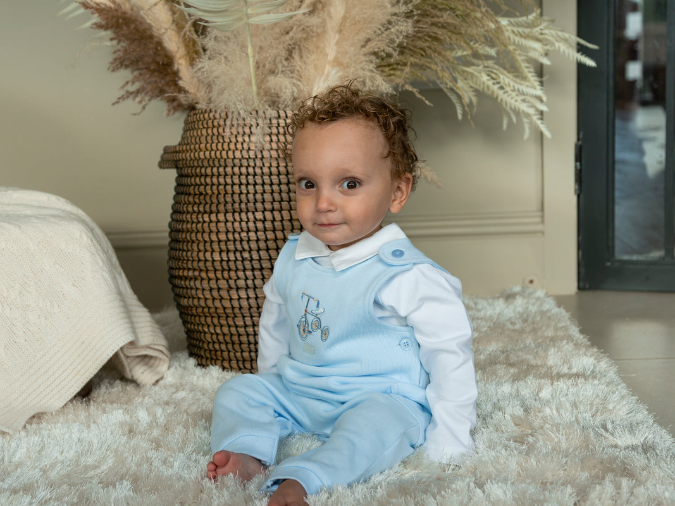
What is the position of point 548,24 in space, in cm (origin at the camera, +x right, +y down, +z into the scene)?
(47, -51, 174)

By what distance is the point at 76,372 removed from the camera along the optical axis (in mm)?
1160

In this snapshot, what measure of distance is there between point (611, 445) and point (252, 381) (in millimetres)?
463

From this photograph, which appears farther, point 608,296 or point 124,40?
point 608,296

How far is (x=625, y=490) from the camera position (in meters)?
0.80

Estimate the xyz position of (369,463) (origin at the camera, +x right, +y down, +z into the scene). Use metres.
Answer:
(0.04, 0.24, 0.87)

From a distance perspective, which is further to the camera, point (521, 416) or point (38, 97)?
point (38, 97)

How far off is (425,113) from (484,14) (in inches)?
23.7

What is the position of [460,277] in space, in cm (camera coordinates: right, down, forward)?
(33, 7, 208)

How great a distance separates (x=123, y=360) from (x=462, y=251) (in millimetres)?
1056

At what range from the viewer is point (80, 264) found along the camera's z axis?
1226 millimetres

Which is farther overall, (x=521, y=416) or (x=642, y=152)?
(x=642, y=152)

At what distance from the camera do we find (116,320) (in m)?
1.21

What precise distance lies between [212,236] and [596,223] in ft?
3.62

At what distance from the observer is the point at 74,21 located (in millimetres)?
1974

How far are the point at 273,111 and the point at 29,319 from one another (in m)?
0.52

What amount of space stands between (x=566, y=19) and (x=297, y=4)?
0.88 meters

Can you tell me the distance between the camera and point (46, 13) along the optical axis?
195 cm

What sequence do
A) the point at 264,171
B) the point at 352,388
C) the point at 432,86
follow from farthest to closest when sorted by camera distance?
the point at 432,86 > the point at 264,171 > the point at 352,388

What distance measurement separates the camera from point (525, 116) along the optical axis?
1939mm

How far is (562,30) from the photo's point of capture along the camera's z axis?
1875 millimetres

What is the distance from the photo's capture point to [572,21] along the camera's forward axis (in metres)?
1.89

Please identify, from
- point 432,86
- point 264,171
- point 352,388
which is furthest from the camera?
point 432,86
